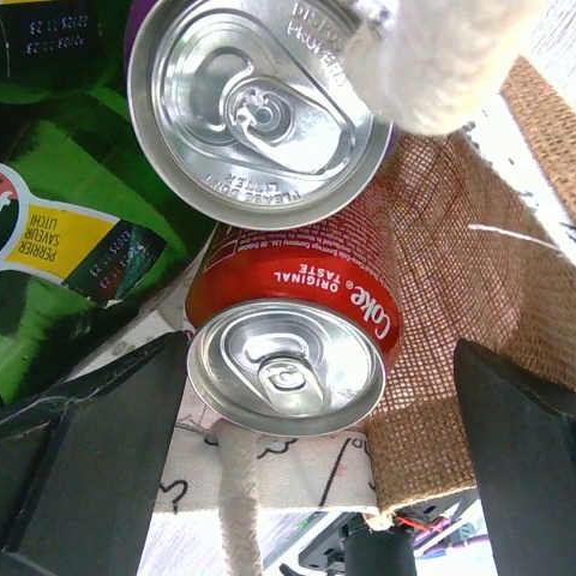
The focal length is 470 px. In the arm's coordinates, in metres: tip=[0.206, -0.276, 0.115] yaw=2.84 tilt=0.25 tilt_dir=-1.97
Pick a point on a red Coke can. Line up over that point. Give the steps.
Red Coke can: pixel (292, 330)
Spot straight below the gripper: (321, 343)
Error right in the picture ≈ -0.008 m
Error up in the picture ≈ 0.025 m
Picture right, in the arm's axes = (cos(yaw), sin(yaw)) = (cos(2.84), sin(2.84)) = (-0.955, 0.297)
Picture up, in the arm's axes = (-sin(yaw), cos(yaw)) = (-0.297, -0.955)
Move = error right × picture right + error up × picture up = -0.008 × (-0.955, 0.297) + 0.025 × (-0.297, -0.955) = (0.000, -0.026) m
Target = tip + move = (0.206, -0.276) + (0.000, -0.026) = (0.206, -0.302) m
Length of the move = √(0.000² + (-0.026)²) = 0.026 m
Lined up before the move (within 0.02 m)? 0.026 ≥ 0.02, so no
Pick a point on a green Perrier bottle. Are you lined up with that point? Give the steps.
Green Perrier bottle: pixel (52, 228)
Spot straight below the gripper: (321, 343)
Error right in the picture ≈ -0.058 m
Error up in the picture ≈ 0.052 m
Picture right, in the arm's axes = (cos(yaw), sin(yaw)) = (cos(2.84), sin(2.84)) = (-0.955, 0.297)
Picture up, in the arm's axes = (-sin(yaw), cos(yaw)) = (-0.297, -0.955)
Move = error right × picture right + error up × picture up = -0.058 × (-0.955, 0.297) + 0.052 × (-0.297, -0.955) = (0.040, -0.067) m
Target = tip + move = (0.206, -0.276) + (0.040, -0.067) = (0.246, -0.343) m
Length of the move = √(0.040² + (-0.067)²) = 0.078 m
Lined up (within 0.02 m)? 0.078 ≥ 0.02, so no
